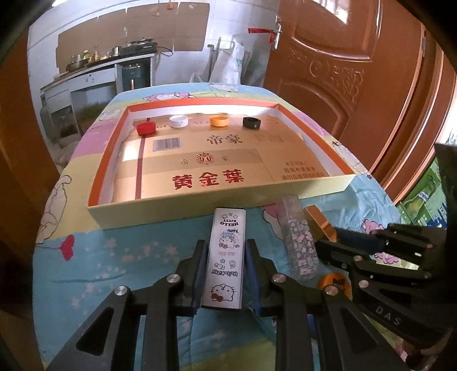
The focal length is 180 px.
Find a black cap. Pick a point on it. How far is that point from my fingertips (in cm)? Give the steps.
Where the fingertips would meet: at (226, 245), depth ≈ 13.1 cm
Black cap: at (251, 123), depth ≈ 26.1 cm
Forward = object depth - fingertip depth = 26.1 - 13.1 = 13.0 cm
Right of the fingertips ≈ 3.9 cm
Down from the fingertips ≈ -15.7 cm
Straight-line distance = √(forward² + right² + down²) = √(13.0² + 3.9² + (-15.7)²) = 20.8 cm
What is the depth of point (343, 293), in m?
0.060
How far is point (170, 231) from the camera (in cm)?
14.1
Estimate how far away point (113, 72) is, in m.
0.946
